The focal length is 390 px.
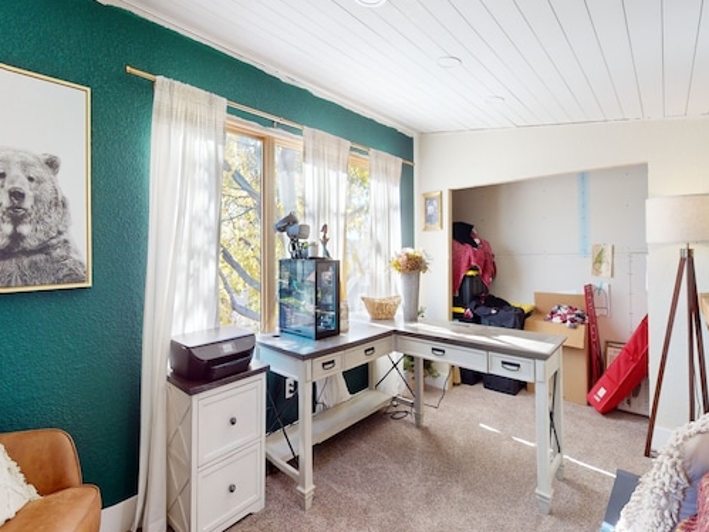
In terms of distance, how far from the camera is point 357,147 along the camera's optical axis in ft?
10.3

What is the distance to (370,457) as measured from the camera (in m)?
2.58

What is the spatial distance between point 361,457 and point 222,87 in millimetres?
2428

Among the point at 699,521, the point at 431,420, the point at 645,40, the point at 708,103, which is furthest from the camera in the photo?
the point at 431,420

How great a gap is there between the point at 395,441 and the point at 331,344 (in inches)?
40.4

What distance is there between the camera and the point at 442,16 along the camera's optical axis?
1.67 metres

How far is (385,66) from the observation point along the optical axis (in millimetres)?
2276

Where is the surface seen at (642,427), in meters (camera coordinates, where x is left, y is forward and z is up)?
(-2.18, 2.99, -1.21)

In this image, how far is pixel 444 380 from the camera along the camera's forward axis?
379 cm

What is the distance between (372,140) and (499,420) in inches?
98.4

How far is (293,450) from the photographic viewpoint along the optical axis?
2475 millimetres

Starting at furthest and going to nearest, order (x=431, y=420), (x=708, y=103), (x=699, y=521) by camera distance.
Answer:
(x=431, y=420)
(x=708, y=103)
(x=699, y=521)

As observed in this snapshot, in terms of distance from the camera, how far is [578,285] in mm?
3791

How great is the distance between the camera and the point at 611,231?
3.59 metres

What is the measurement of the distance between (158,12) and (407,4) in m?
1.23

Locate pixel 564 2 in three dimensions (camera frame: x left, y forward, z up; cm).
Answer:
(-82, 149, 103)

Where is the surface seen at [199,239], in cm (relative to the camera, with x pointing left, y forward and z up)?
(83, 210, 15)

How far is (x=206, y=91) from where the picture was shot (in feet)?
6.98

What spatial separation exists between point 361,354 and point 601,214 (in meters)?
2.78

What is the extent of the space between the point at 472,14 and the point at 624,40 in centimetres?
71

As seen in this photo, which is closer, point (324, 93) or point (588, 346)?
point (324, 93)

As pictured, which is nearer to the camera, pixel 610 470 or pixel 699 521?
pixel 699 521
